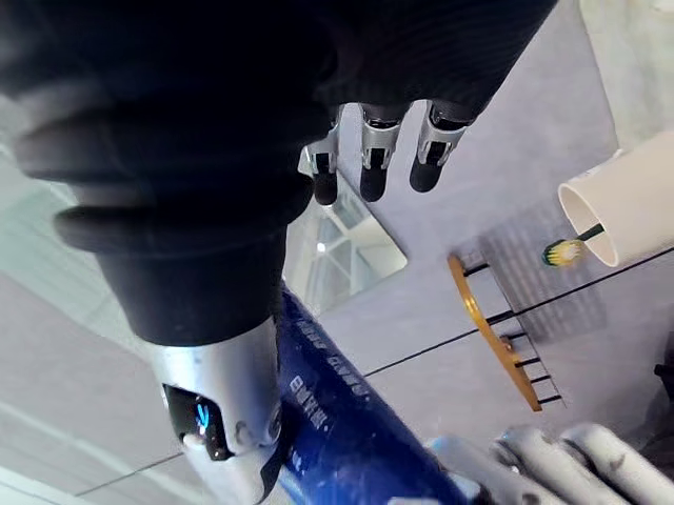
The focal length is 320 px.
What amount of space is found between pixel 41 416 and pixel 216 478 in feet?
3.142

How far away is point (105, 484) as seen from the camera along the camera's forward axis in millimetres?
882

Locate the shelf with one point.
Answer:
(486,325)

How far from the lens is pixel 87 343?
60.3 cm

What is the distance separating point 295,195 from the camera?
6.2 cm

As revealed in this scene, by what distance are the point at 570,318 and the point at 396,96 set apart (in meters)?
0.682

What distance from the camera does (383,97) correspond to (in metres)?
0.076

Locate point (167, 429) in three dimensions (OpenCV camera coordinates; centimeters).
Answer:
(-38.4, 39.7, 75.8)

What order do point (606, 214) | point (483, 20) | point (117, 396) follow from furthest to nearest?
point (117, 396) > point (606, 214) > point (483, 20)

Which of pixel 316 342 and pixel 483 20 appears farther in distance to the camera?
pixel 316 342

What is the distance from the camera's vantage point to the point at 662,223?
0.764 ft

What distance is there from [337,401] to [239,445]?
0.037 m

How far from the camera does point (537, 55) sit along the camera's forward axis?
343 millimetres

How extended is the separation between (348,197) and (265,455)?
0.396 metres

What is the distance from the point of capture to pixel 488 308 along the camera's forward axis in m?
0.565

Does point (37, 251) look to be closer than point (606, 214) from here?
No

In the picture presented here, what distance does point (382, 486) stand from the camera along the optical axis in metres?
0.093

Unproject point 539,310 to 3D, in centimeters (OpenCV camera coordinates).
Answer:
(38.3, 8.5, 57.5)
